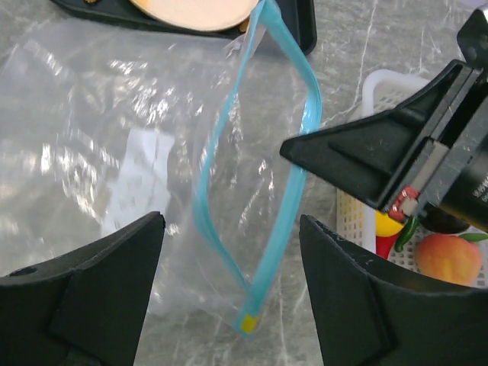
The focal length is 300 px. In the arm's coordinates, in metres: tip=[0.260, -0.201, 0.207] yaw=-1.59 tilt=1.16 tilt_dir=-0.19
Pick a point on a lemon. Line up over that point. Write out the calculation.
Lemon: at (386, 226)
Going straight down, the gripper lands at: (171, 241)
Gap right in the picture ≈ 0.233 m
Gap up in the picture ≈ 0.021 m
Picture right, in the arm's axes = (cos(yaw), sin(yaw)) = (cos(-1.59), sin(-1.59)) = (-0.019, -1.000)
Picture up, in the arm's axes = (-sin(yaw), cos(yaw)) = (1.000, -0.019)
Move = gap right × picture right + gap up × picture up = 0.233 × (-0.019, -1.000) + 0.021 × (1.000, -0.019) = (0.017, -0.233) m
Target = tip + move = (0.260, -0.201) + (0.017, -0.233) = (0.277, -0.434) m
Distance to move = √(0.017² + (-0.233)²) = 0.234 m
Already lined up (within 0.02 m)? 0.234 ≥ 0.02, so no
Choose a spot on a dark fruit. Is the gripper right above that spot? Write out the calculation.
Dark fruit: at (438, 221)
Going straight down, the gripper lands at: (171, 241)
Gap right in the picture ≈ 0.341 m
Gap up in the picture ≈ 0.036 m
Picture right, in the arm's axes = (cos(yaw), sin(yaw)) = (cos(-1.59), sin(-1.59)) = (-0.019, -1.000)
Picture up, in the arm's axes = (-sin(yaw), cos(yaw)) = (1.000, -0.019)
Move = gap right × picture right + gap up × picture up = 0.341 × (-0.019, -1.000) + 0.036 × (1.000, -0.019) = (0.030, -0.342) m
Target = tip + move = (0.260, -0.201) + (0.030, -0.342) = (0.290, -0.543) m
Distance to move = √(0.030² + (-0.342)²) = 0.343 m
Lined up (within 0.02 m)? 0.343 ≥ 0.02, so no
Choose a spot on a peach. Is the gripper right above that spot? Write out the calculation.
Peach: at (447, 258)
Going straight down, the gripper lands at: (171, 241)
Gap right in the picture ≈ 0.327 m
Gap up in the picture ≈ -0.014 m
Picture right, in the arm's axes = (cos(yaw), sin(yaw)) = (cos(-1.59), sin(-1.59)) = (-0.019, -1.000)
Picture up, in the arm's axes = (-sin(yaw), cos(yaw)) = (1.000, -0.019)
Move = gap right × picture right + gap up × picture up = 0.327 × (-0.019, -1.000) + (-0.014) × (1.000, -0.019) = (-0.020, -0.327) m
Target = tip + move = (0.260, -0.201) + (-0.020, -0.327) = (0.240, -0.528) m
Distance to move = √((-0.020)² + (-0.327)²) = 0.328 m
Lined up (within 0.02 m)? 0.328 ≥ 0.02, so no
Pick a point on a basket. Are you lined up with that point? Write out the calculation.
Basket: at (386, 88)
Going straight down, the gripper lands at: (171, 241)
Gap right in the picture ≈ 0.221 m
Gap up in the picture ≈ 0.180 m
Picture right, in the arm's axes = (cos(yaw), sin(yaw)) = (cos(-1.59), sin(-1.59)) = (-0.019, -1.000)
Picture up, in the arm's axes = (-sin(yaw), cos(yaw)) = (1.000, -0.019)
Move = gap right × picture right + gap up × picture up = 0.221 × (-0.019, -1.000) + 0.180 × (1.000, -0.019) = (0.176, -0.224) m
Target = tip + move = (0.260, -0.201) + (0.176, -0.224) = (0.436, -0.425) m
Distance to move = √(0.176² + (-0.224)²) = 0.285 m
Lined up (within 0.02 m)? 0.285 ≥ 0.02, so no
